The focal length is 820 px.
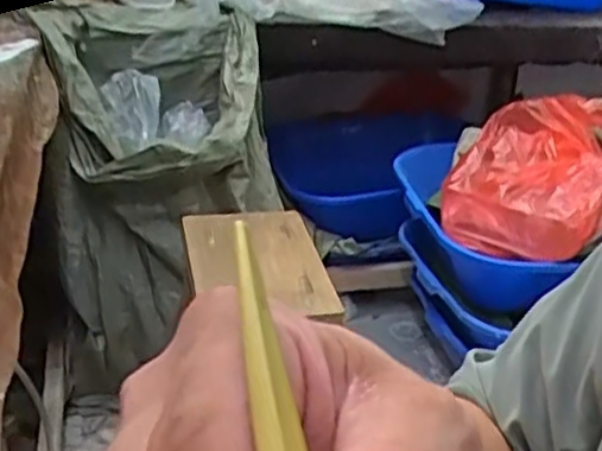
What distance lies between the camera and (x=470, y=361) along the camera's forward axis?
40.7 centimetres

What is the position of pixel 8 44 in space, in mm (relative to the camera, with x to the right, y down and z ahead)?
(-458, -284, 1312)

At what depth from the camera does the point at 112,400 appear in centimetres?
155.2

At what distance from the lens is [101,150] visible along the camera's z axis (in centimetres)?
147.0

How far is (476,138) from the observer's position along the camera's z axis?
5.147ft

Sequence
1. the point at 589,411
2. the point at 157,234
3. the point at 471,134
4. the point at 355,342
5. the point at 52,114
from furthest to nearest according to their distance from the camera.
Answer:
the point at 471,134 → the point at 157,234 → the point at 52,114 → the point at 589,411 → the point at 355,342

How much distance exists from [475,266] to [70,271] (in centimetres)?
70.7

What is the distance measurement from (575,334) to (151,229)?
3.807 feet

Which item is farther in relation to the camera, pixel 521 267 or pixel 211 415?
pixel 521 267

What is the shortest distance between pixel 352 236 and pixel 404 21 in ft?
1.55

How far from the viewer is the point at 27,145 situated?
1.09 meters

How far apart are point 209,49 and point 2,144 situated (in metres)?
0.63

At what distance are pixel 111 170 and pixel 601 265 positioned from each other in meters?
1.18

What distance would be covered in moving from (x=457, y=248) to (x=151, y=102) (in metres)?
0.60

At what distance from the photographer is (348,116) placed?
6.390ft

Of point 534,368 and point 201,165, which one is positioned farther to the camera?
point 201,165

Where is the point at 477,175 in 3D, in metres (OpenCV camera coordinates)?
(0.319, -0.091, 1.472)

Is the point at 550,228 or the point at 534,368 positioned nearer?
the point at 534,368

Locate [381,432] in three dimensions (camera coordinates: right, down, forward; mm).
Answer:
(15, 38, 151)

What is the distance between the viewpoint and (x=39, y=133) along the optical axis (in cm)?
119.0

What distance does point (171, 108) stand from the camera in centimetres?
140.8

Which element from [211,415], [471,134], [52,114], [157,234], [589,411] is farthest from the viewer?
[471,134]

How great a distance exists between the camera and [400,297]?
1.91 metres
